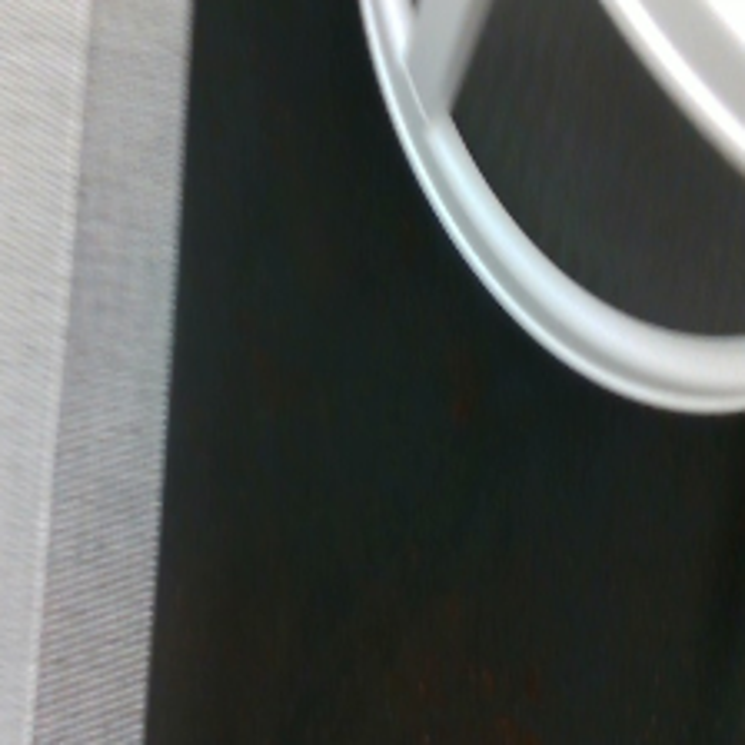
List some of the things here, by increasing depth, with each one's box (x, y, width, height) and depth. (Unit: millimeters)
- white fabric cloth: [0, 0, 190, 745], 343 mm
- white plastic ring: [359, 0, 386, 412], 348 mm

